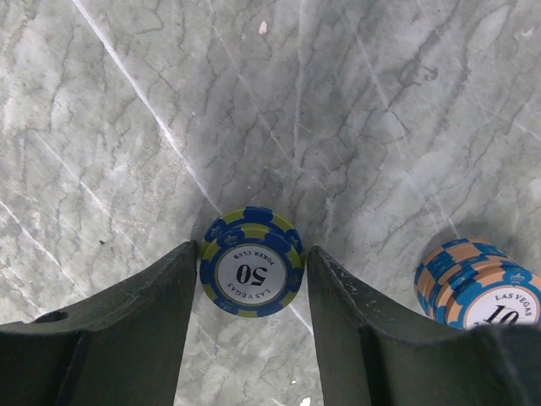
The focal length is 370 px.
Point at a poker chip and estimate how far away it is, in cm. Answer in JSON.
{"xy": [250, 264], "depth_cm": 13.8}
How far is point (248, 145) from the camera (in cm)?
13.7
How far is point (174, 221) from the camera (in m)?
0.15
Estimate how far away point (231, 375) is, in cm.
17.7
